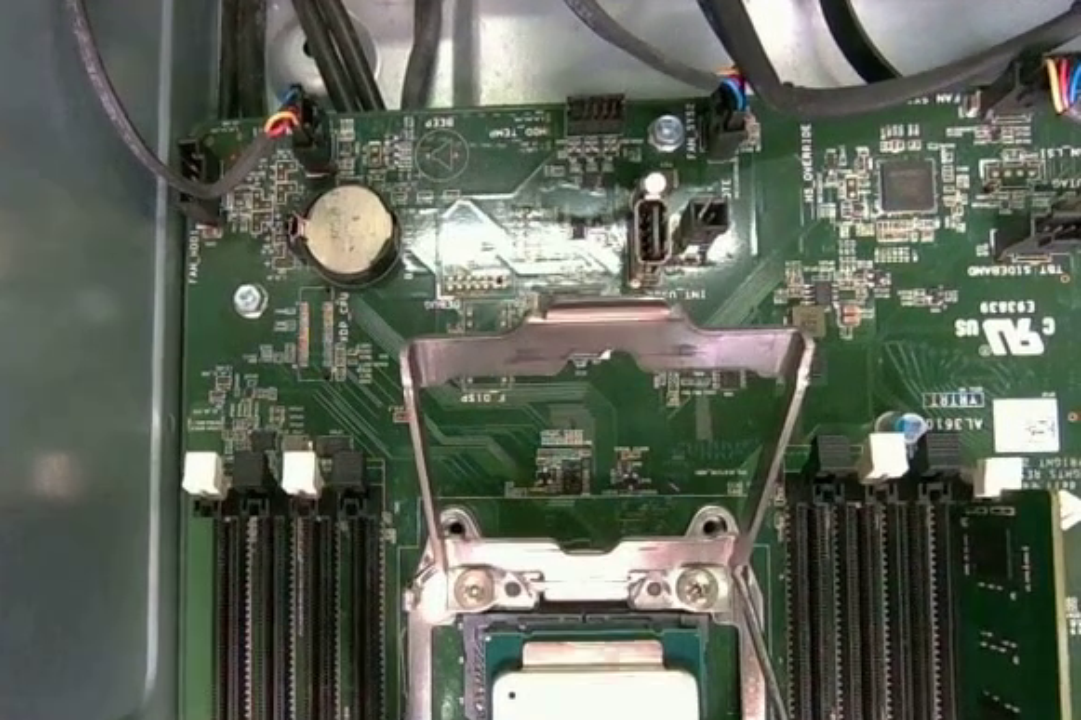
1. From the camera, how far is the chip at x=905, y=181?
about 0.160 metres
